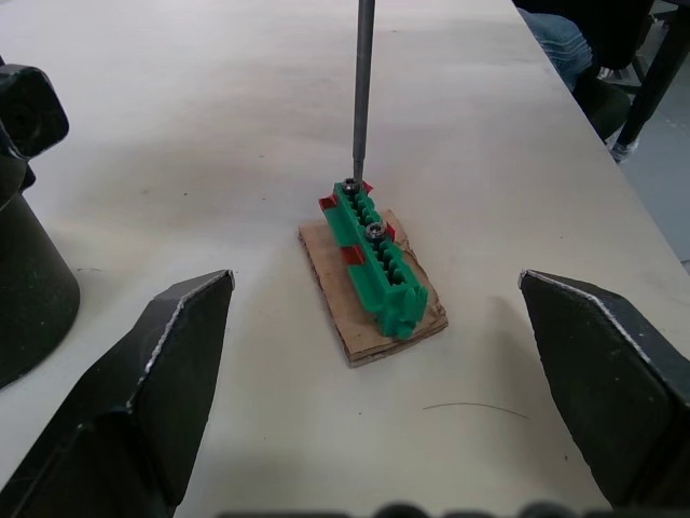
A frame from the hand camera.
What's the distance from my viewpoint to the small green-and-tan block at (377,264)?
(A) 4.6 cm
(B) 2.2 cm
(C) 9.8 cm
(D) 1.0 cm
(C) 9.8 cm

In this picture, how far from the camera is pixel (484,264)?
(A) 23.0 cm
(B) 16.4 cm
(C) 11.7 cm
(C) 11.7 cm

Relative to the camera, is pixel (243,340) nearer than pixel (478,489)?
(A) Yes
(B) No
(B) No

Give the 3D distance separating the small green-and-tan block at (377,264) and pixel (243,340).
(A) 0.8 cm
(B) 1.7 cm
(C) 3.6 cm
(C) 3.6 cm

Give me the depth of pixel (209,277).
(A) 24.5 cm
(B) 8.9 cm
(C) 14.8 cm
(B) 8.9 cm

